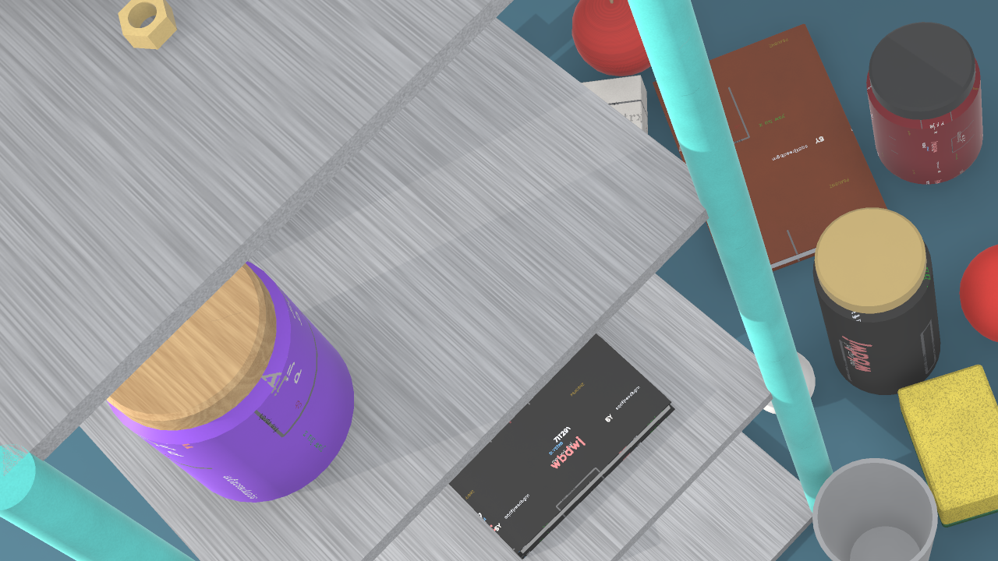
### Find the depth of the nut near (x=152, y=31). Report lengths in centimetres. Answer in JSON.
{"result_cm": 58.7}

### Find the depth of the surface at (x=908, y=61). Report lengths in centimetres. Answer in JSON.
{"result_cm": 117.5}

### Find the depth of the jar near (x=925, y=103). Report lengths in centimetres. Answer in JSON.
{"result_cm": 115.9}

### Find the depth of the surface at (x=238, y=463). Report lengths in centimetres. Answer in JSON.
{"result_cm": 72.0}

